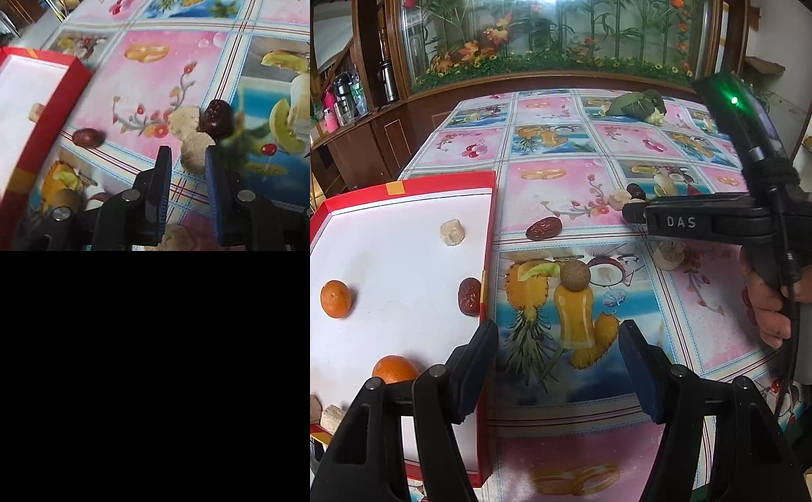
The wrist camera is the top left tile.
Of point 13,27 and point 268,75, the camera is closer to point 268,75.
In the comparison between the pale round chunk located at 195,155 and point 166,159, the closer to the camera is point 166,159.
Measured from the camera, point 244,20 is 7.2in away.
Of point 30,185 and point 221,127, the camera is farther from point 30,185.
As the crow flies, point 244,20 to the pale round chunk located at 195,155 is 5.5in.
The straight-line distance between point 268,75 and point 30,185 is 9.4in.
